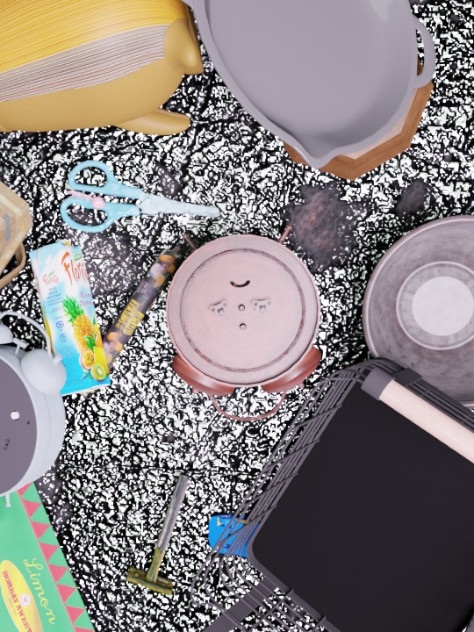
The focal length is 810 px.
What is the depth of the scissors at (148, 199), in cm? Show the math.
Opposite edges: (80, 162), (218, 217)
Real span across the line of sight ≈ 12.6 cm
Span in pixels = √((218 - 80)² + (217 - 162)²) = 149 px
Depth = focal length × real span / span in pixels = 810 × 12.6 / 149 = 68.5 cm
